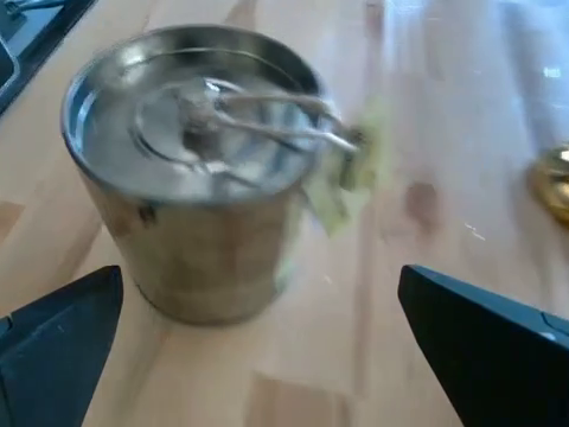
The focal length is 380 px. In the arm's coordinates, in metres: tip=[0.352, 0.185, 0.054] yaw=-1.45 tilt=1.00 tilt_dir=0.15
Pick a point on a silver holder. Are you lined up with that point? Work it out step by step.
Silver holder: pixel (202, 178)
Going straight down, the gripper lands at: (265, 346)
Error right in the image: about -0.018 m
Error up in the image: about 0.017 m
Image right, in the arm's axes = (cos(yaw), sin(yaw)) = (cos(-1.45), sin(-1.45)) = (0.121, -0.993)
Image up, in the arm's axes = (-sin(yaw), cos(yaw)) = (0.993, 0.121)
Move = error right * image right + error up * image up = -0.018 * (0.121, -0.993) + 0.017 * (0.993, 0.121) = (0.015, 0.020) m
New position = tip + move = (0.352, 0.185) + (0.015, 0.020) = (0.367, 0.205) m
Distance to move = sqrt(0.015^2 + 0.020^2) = 0.025 m
Lined up (within 0.02 m)? 0.025 >= 0.02, so no
